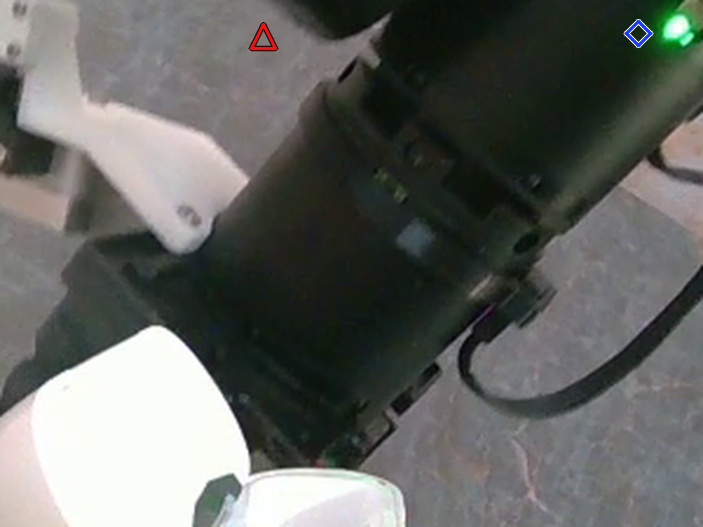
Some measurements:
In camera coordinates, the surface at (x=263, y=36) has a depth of 69 cm.
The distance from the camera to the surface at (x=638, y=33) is 16 cm.
